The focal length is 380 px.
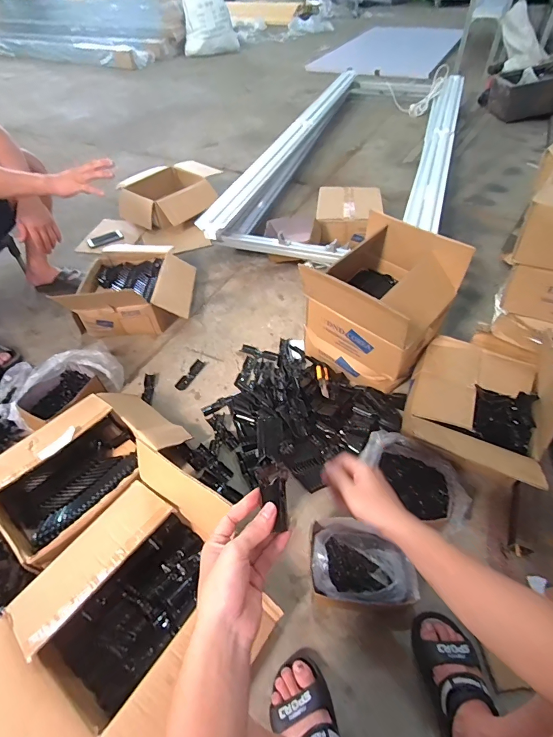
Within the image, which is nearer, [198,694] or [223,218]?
[198,694]

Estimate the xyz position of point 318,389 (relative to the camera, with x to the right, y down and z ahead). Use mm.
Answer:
(120, 59, 1071)

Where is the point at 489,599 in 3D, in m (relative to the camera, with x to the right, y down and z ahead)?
(0.241, 0.262, 0.427)

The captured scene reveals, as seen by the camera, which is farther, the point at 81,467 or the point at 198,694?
the point at 81,467

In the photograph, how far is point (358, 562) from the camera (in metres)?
0.81

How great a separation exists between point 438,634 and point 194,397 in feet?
2.68

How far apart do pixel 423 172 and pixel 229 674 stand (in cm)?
181.8

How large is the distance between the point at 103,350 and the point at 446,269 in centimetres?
102.4

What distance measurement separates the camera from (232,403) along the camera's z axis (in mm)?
1092

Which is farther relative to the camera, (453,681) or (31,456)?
(31,456)

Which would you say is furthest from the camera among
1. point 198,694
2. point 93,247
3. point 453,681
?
point 93,247

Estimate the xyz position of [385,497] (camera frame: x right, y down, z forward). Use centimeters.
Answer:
(15.1, 17.7, 51.9)

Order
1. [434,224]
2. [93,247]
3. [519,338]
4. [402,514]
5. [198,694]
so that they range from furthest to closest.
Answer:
[93,247]
[434,224]
[519,338]
[402,514]
[198,694]

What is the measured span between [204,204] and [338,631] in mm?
1702

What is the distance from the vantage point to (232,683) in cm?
32.6

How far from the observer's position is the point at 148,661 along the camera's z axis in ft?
2.23

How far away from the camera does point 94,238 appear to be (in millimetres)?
1752

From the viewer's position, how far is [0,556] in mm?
795

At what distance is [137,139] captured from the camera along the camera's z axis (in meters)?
2.32

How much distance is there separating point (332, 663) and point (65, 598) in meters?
0.50

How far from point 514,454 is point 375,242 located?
661 millimetres

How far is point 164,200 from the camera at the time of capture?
172.6 centimetres

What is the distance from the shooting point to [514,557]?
82.1cm
